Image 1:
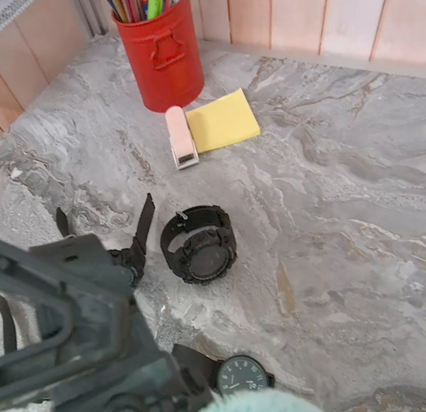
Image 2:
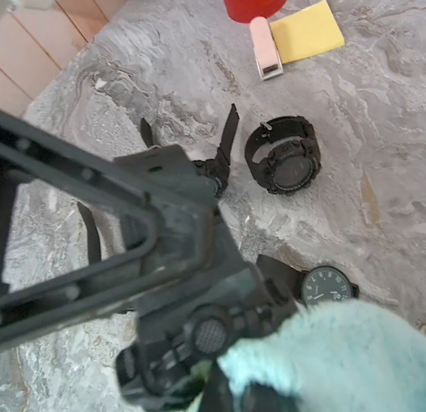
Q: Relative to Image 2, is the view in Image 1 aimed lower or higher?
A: higher
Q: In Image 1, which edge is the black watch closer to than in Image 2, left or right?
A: left
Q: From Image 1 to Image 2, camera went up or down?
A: down
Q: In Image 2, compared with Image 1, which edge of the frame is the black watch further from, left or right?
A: left
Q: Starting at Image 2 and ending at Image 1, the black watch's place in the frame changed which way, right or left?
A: left
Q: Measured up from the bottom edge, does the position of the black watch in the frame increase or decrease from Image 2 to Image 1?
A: decrease
